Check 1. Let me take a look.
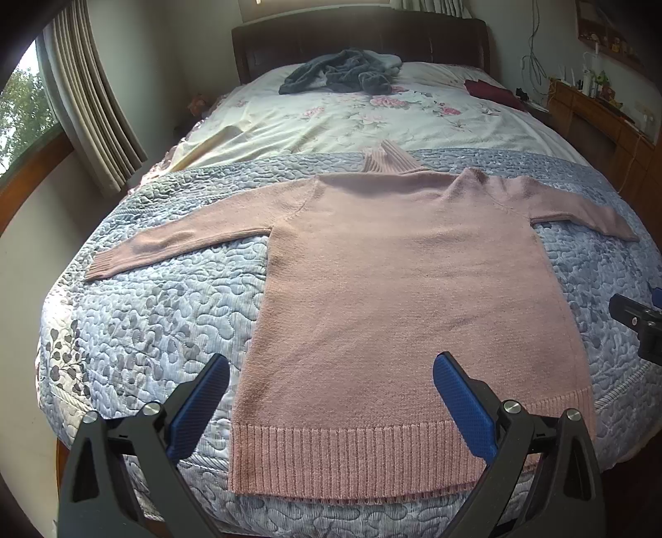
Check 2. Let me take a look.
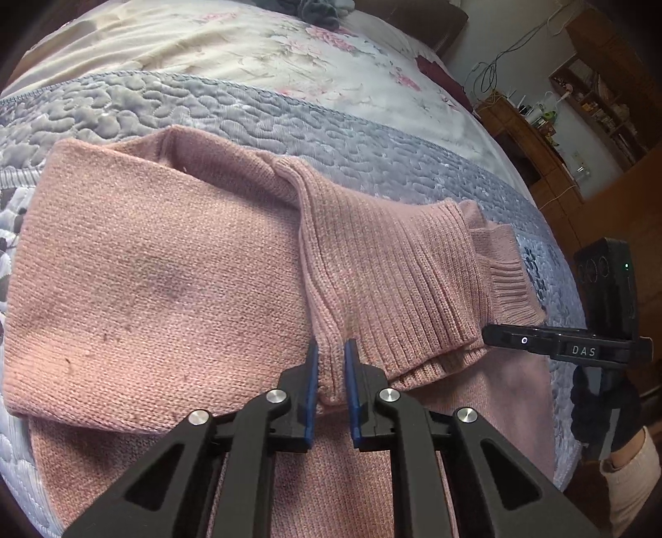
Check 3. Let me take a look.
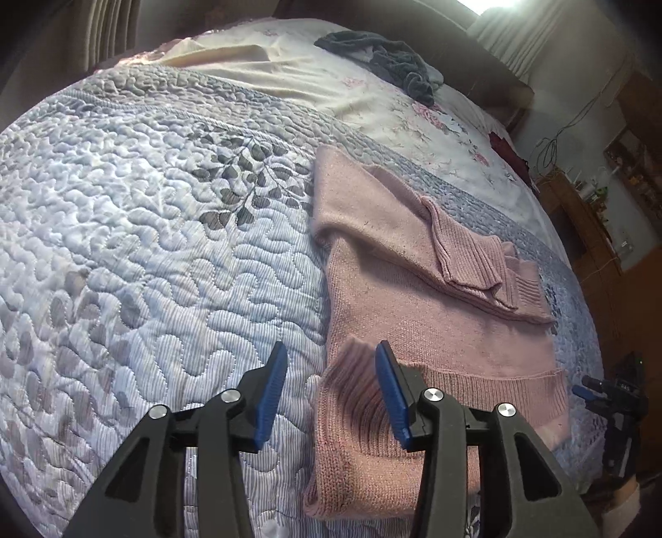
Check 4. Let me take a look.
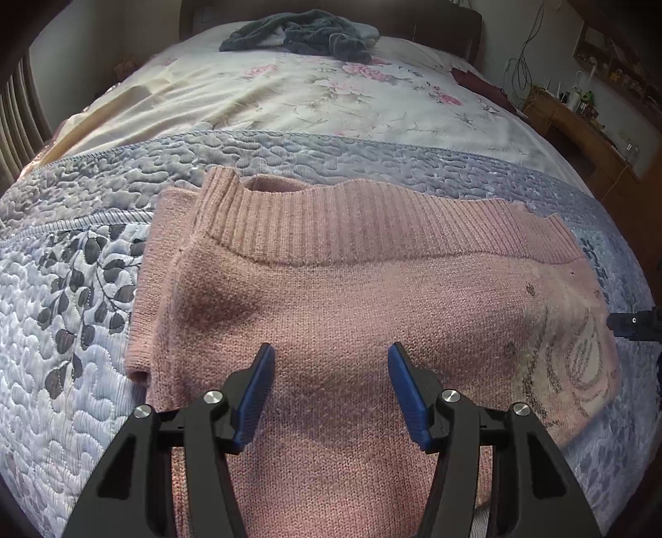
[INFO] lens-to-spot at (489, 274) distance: 0.169 m
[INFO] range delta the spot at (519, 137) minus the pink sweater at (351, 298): 0.338 m
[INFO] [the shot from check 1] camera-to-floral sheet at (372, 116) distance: 0.732 m
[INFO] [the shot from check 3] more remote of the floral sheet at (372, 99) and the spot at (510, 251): the floral sheet at (372, 99)
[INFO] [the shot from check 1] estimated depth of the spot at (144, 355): 0.273 m
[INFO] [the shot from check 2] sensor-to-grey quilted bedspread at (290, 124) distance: 0.225 m
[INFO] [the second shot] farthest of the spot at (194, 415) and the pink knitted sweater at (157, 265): the pink knitted sweater at (157, 265)
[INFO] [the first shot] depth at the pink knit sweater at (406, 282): 0.321 m
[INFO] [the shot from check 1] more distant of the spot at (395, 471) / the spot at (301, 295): the spot at (301, 295)
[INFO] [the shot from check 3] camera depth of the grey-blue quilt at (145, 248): 0.153 m
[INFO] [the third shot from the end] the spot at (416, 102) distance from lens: 0.449 m
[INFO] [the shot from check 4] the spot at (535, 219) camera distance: 0.248 m
